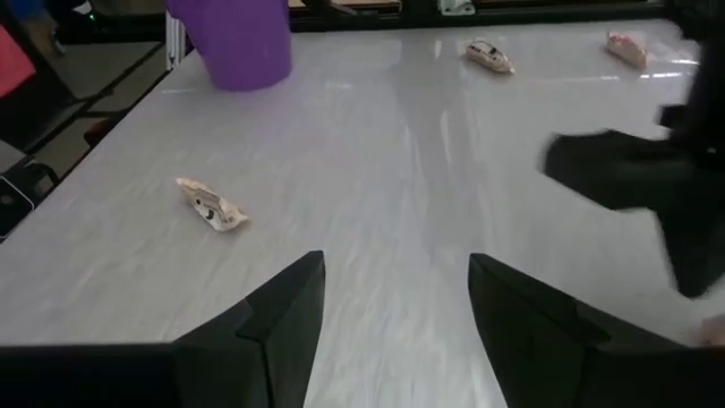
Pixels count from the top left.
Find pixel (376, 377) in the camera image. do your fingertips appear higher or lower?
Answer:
higher
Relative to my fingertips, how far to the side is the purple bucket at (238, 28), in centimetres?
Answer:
15.0 left
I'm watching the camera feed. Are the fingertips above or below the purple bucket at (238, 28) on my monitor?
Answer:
below
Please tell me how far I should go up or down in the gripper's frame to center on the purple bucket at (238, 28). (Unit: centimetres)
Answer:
9.6 up
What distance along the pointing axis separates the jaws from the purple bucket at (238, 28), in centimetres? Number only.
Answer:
35.3
